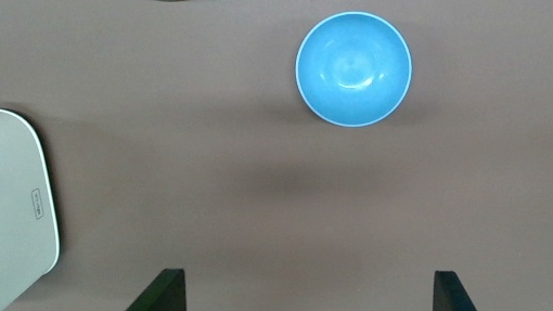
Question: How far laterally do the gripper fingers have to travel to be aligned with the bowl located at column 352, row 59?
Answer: right: 2.8 centimetres

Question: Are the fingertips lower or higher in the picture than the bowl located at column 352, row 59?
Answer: lower

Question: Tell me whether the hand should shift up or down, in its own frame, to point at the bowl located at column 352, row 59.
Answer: up

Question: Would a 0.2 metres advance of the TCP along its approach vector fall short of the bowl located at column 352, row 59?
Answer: yes

